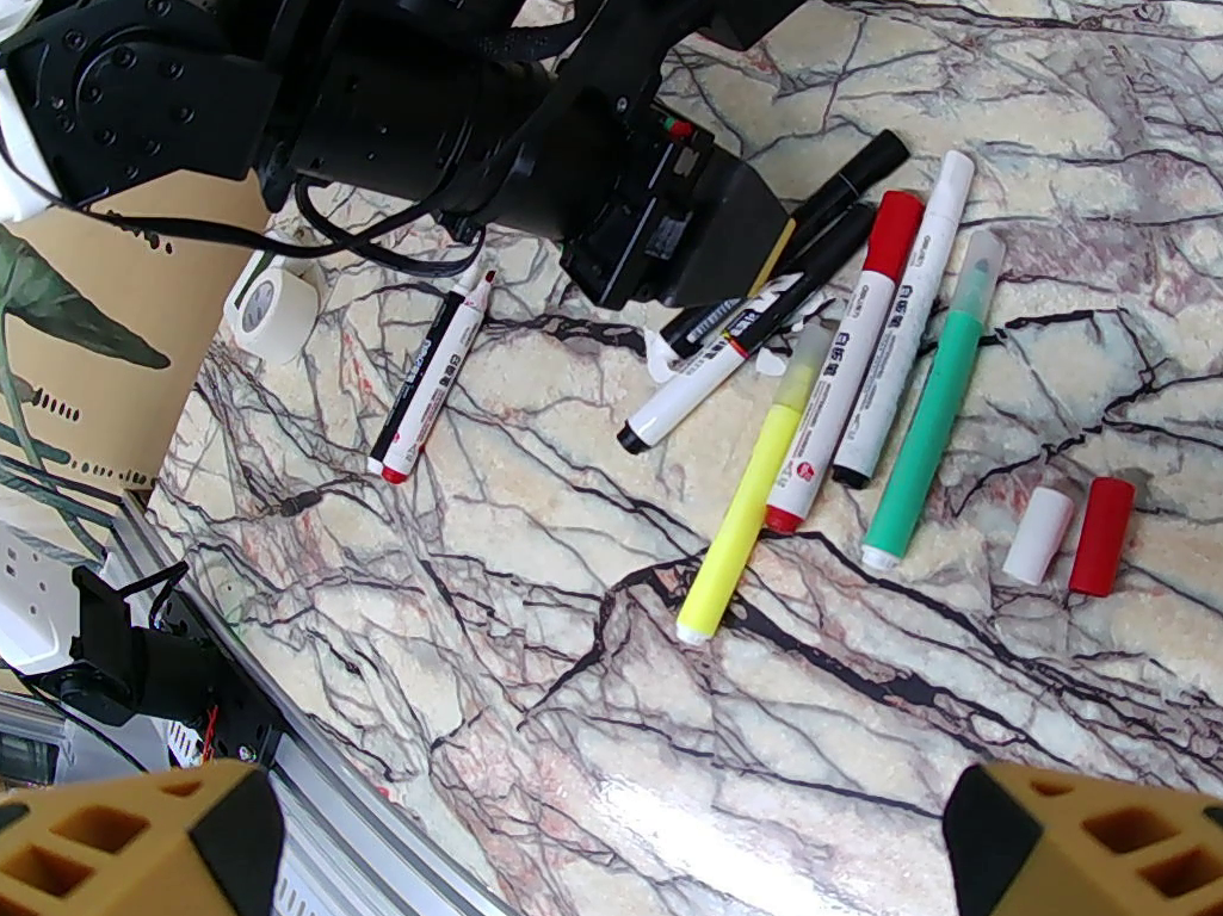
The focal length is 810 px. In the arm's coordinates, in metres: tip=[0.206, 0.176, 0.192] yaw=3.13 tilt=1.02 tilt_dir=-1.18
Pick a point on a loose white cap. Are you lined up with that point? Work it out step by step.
Loose white cap: pixel (1038, 533)
Going straight down, the gripper lands at: (939, 712)
Offset right in the picture ≈ 0.041 m
Offset up in the picture ≈ 0.054 m
Picture right, in the arm's axes = (cos(yaw), sin(yaw)) = (cos(3.13), sin(3.13)) = (-1.000, 0.012)
Picture up, in the arm's axes = (-sin(yaw), cos(yaw)) = (-0.012, -1.000)
Move = offset right * picture right + offset up * picture up = 0.041 * (-1.000, 0.012) + 0.054 * (-0.012, -1.000) = (-0.042, -0.054) m
Target = tip + move = (0.206, 0.176) + (-0.042, -0.054) = (0.164, 0.122) m
Distance to move = sqrt((-0.042)^2 + (-0.054)^2) = 0.068 m
Lined up (within 0.02 m)? 0.068 >= 0.02, so no
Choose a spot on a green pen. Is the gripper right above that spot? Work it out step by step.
Green pen: pixel (942, 396)
Going straight down, the gripper lands at: (939, 712)
Offset right in the picture ≈ 0.014 m
Offset up in the picture ≈ 0.111 m
Picture right, in the arm's axes = (cos(yaw), sin(yaw)) = (cos(3.13), sin(3.13)) = (-1.000, 0.012)
Picture up, in the arm's axes = (-sin(yaw), cos(yaw)) = (-0.012, -1.000)
Move = offset right * picture right + offset up * picture up = 0.014 * (-1.000, 0.012) + 0.111 * (-0.012, -1.000) = (-0.015, -0.111) m
Target = tip + move = (0.206, 0.176) + (-0.015, -0.111) = (0.191, 0.065) m
Distance to move = sqrt((-0.015)^2 + (-0.111)^2) = 0.112 m
Lined up (within 0.02 m)? 0.112 >= 0.02, so no
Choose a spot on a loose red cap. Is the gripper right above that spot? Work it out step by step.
Loose red cap: pixel (1103, 537)
Going straight down, the gripper lands at: (939, 712)
Offset right in the picture ≈ 0.063 m
Offset up in the picture ≈ 0.049 m
Picture right, in the arm's axes = (cos(yaw), sin(yaw)) = (cos(3.13), sin(3.13)) = (-1.000, 0.012)
Picture up, in the arm's axes = (-sin(yaw), cos(yaw)) = (-0.012, -1.000)
Move = offset right * picture right + offset up * picture up = 0.063 * (-1.000, 0.012) + 0.049 * (-0.012, -1.000) = (-0.064, -0.048) m
Target = tip + move = (0.206, 0.176) + (-0.064, -0.048) = (0.142, 0.128) m
Distance to move = sqrt((-0.064)^2 + (-0.048)^2) = 0.080 m
Lined up (within 0.02 m)? 0.080 >= 0.02, so no
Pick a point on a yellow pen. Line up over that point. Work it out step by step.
Yellow pen: pixel (751, 513)
Going straight down, the gripper lands at: (939, 712)
Offset right in the picture ≈ -0.065 m
Offset up in the picture ≈ 0.082 m
Picture right, in the arm's axes = (cos(yaw), sin(yaw)) = (cos(3.13), sin(3.13)) = (-1.000, 0.012)
Picture up, in the arm's axes = (-sin(yaw), cos(yaw)) = (-0.012, -1.000)
Move = offset right * picture right + offset up * picture up = -0.065 * (-1.000, 0.012) + 0.082 * (-0.012, -1.000) = (0.064, -0.083) m
Target = tip + move = (0.206, 0.176) + (0.064, -0.083) = (0.270, 0.093) m
Distance to move = sqrt(0.064^2 + (-0.083)^2) = 0.105 m
Lined up before the move (within 0.02 m)? 0.105 >= 0.02, so no
